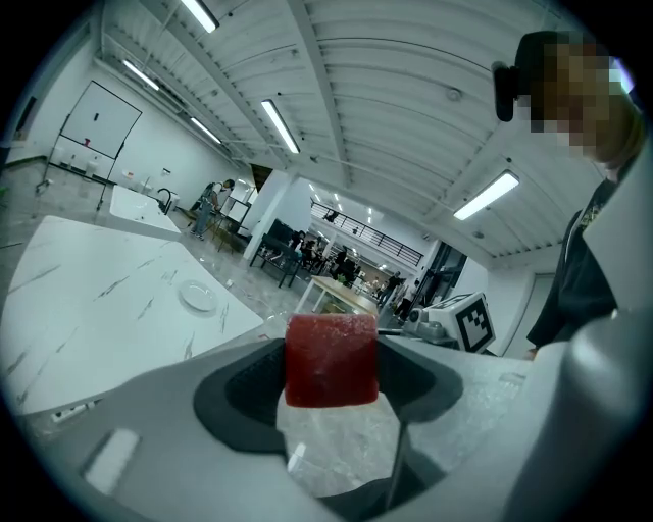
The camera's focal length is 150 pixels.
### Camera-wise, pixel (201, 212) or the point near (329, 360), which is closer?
The point near (329, 360).

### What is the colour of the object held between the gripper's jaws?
Dark red.

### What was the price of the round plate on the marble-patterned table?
The photo cannot tell its price.

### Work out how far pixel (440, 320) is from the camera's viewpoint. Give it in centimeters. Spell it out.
Seventeen centimetres.

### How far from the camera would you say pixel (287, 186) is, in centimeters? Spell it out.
Three hundred eighty-one centimetres.

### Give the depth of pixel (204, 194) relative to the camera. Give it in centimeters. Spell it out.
Two hundred ninety-one centimetres.

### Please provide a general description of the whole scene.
The photo shows a spacious indoor room with a ribbed ceiling and bright strip lights, seen through a wide-angle lens. A gripper in the foreground holds a block-like object, with a marble-patterned table to the left and a person standing close by on the right. Further back, there are more people, tables and a whiteboard on a stand.

